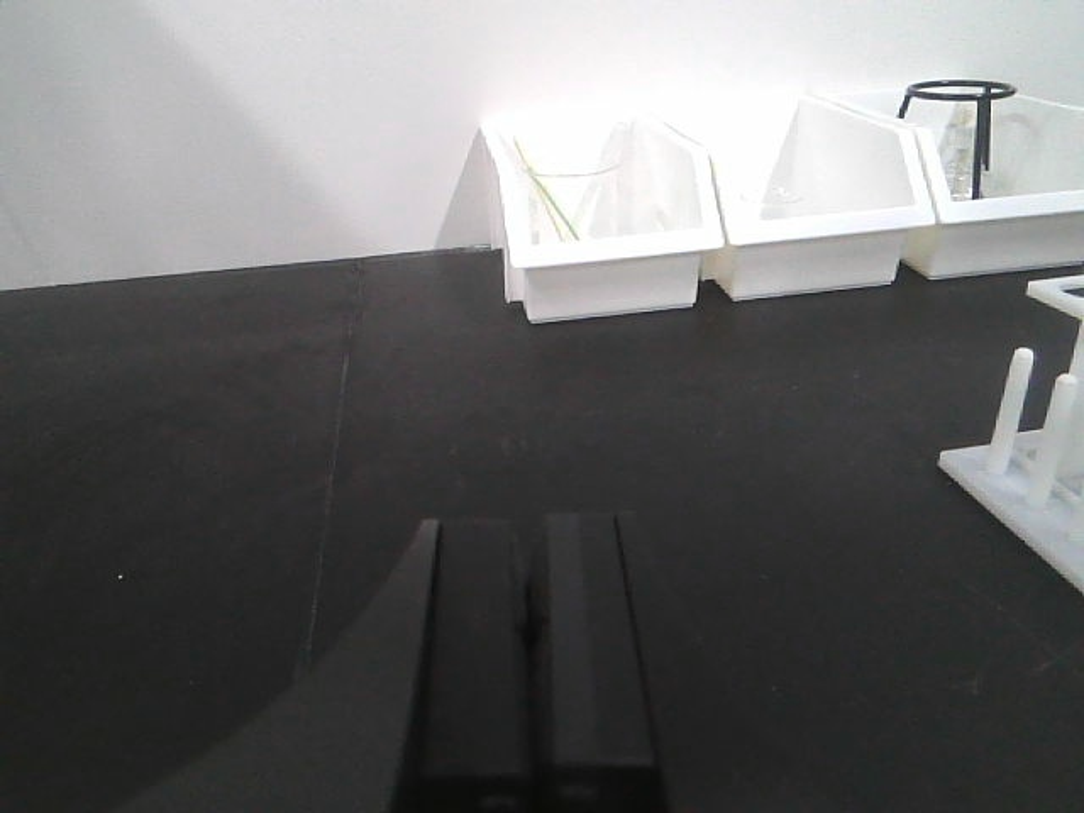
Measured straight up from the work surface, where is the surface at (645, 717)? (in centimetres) About 19.4 cm
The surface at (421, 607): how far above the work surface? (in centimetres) About 19.3 cm
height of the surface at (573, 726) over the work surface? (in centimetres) About 19.4 cm
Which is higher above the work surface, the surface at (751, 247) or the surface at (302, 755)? The surface at (302, 755)
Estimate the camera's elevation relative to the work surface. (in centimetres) About 25.7 cm
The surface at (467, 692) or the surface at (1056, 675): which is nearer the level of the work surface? The surface at (1056, 675)
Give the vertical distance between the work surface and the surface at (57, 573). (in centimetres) About 0.0 cm
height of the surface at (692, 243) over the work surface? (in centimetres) About 5.9 cm
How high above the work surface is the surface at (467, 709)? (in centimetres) About 19.3 cm
